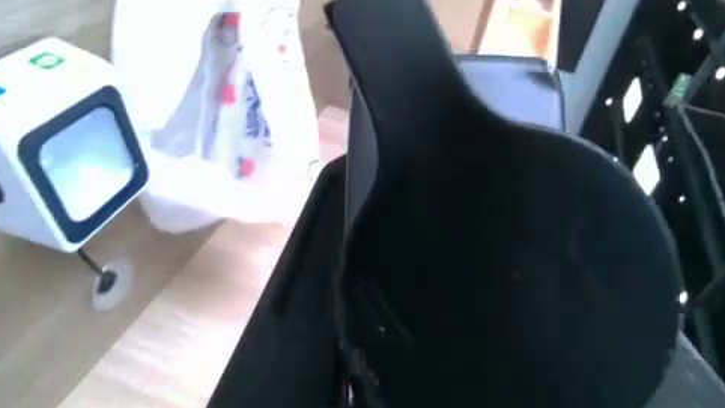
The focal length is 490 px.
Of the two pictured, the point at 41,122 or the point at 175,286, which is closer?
the point at 41,122

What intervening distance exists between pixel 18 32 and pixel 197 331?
0.336 metres

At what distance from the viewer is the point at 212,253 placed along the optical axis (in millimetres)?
635

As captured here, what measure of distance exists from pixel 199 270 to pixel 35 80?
13.68 inches

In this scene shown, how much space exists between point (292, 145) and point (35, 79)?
300 millimetres

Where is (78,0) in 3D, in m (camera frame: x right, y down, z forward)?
(-0.193, -0.139, 0.342)

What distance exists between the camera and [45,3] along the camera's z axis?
0.319 meters

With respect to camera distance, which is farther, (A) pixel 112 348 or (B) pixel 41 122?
(A) pixel 112 348

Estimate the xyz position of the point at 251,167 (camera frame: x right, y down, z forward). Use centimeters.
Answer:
(-13.0, -4.4, 59.4)

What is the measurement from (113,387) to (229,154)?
271 millimetres

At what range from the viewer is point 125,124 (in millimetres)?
345

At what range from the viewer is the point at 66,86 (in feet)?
1.004

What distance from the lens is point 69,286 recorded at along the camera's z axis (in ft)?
1.447

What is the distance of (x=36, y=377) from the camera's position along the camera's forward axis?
440 millimetres

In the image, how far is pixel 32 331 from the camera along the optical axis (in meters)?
0.416

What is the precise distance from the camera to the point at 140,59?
15.04 inches

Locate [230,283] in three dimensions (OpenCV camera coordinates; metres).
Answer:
(-0.155, 0.095, 0.597)

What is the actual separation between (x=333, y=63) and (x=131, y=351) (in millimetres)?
591

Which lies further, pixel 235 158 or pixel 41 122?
pixel 235 158

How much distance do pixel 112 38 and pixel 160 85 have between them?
0.155 ft

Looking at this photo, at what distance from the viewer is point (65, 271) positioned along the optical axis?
0.429 metres
